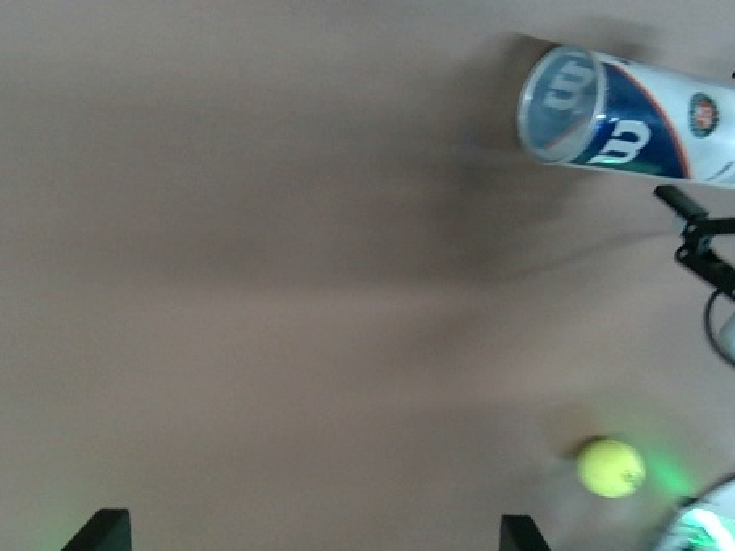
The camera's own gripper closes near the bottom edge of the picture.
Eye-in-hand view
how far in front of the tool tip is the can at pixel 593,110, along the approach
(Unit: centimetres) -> 22.4 centimetres more.
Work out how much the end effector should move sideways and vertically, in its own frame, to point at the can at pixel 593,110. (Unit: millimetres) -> It's 152 millimetres to the right and 164 millimetres up in the gripper's frame.
